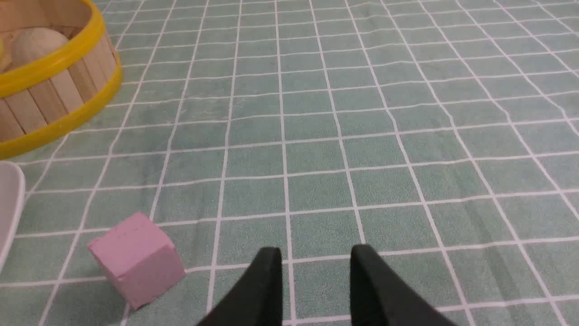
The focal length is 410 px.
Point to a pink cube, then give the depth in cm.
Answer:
[135,258], 22.5 cm

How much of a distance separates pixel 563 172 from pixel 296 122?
21.3 centimetres

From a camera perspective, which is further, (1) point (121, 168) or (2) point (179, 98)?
(2) point (179, 98)

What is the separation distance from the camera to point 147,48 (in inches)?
19.49

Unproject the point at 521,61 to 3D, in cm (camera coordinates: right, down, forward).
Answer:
(22.9, -11.2, 42.3)

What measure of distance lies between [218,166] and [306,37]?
0.778 ft

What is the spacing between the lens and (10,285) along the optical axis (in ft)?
0.851

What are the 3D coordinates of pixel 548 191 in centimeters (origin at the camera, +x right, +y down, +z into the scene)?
(17.7, 1.5, 29.2)

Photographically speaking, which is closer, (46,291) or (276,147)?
(46,291)

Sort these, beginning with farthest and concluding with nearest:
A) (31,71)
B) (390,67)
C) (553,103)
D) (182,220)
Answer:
(390,67) > (553,103) > (31,71) > (182,220)

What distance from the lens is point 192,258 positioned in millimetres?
267

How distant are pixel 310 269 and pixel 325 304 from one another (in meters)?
0.025

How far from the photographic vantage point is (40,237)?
0.287 meters

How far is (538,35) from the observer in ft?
1.511

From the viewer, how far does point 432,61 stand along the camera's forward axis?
17.12 inches

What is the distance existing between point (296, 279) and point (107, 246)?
11.0 cm

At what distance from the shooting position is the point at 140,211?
0.301 meters

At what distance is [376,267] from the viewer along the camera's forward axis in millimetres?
99
